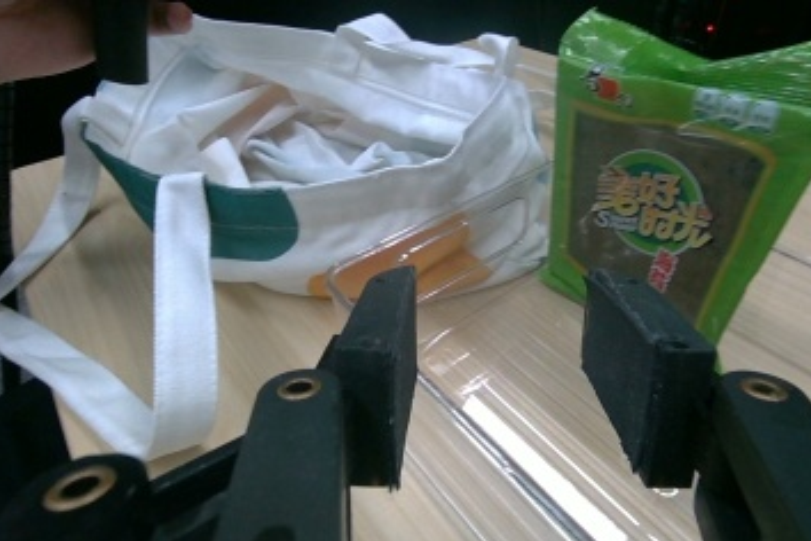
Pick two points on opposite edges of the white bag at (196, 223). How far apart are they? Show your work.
Real size ≈ 31.7 cm
Opposite edges: (24, 363), (420, 43)
Apparent size = sqrt((420 - 24)^2 + (363 - 43)^2) = 509 px
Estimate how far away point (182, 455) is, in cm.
22.3
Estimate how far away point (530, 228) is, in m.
0.30
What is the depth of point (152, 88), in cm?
38.0
